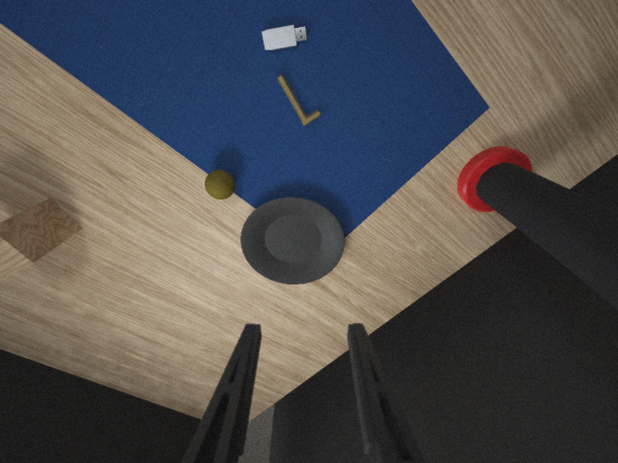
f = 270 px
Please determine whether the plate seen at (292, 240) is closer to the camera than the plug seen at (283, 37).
no
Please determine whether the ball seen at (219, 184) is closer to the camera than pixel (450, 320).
yes
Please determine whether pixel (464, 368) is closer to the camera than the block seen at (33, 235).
no
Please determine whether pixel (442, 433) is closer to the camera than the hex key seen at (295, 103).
no
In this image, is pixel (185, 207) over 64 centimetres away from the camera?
no
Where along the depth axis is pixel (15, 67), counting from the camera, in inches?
Its depth is about 12 inches.
